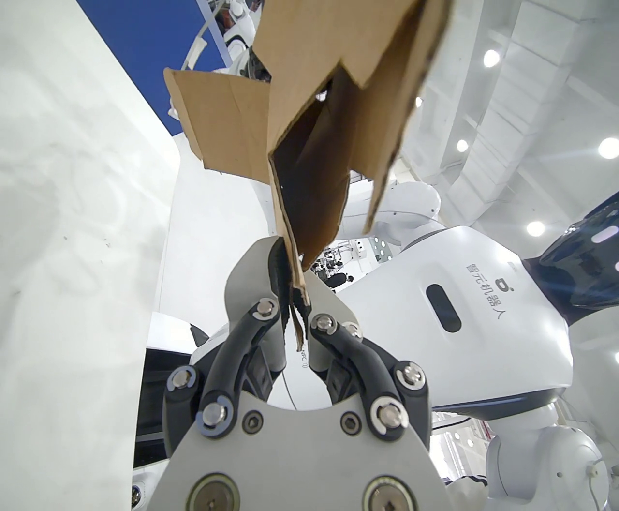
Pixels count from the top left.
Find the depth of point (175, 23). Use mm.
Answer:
645mm.
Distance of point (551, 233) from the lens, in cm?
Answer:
329.0cm.
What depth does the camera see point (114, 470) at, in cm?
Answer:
22.1cm.
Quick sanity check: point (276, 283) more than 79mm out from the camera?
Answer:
Yes.
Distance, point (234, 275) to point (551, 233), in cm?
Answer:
502.8cm.
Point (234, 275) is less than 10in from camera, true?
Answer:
Yes.
